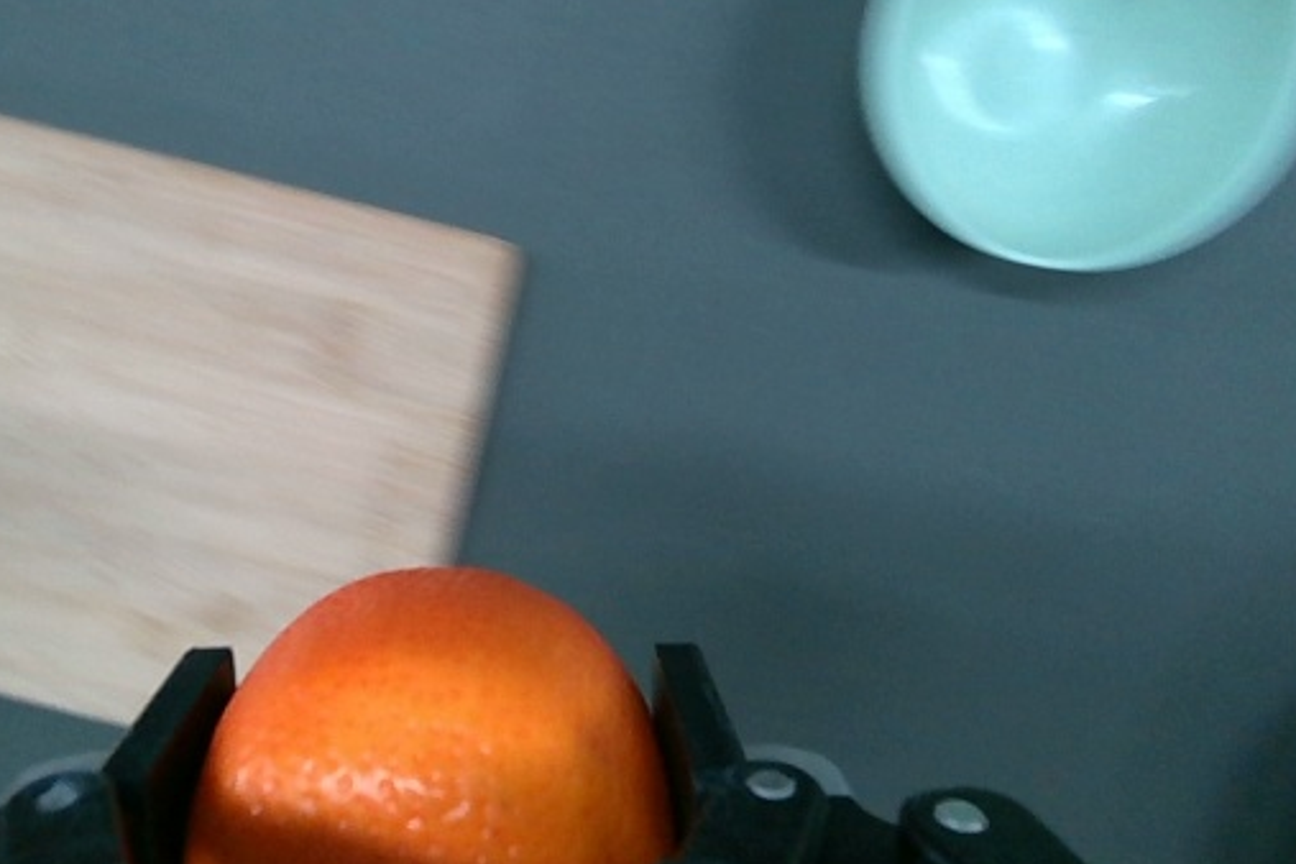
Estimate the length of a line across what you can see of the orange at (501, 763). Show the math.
Real span ≈ 6.0 cm
Endpoints: (208, 763), (660, 763)
Span in pixels = 660 − 208 = 452 px
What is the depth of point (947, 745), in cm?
41.4
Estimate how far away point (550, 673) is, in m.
0.130
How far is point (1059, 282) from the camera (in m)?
0.372
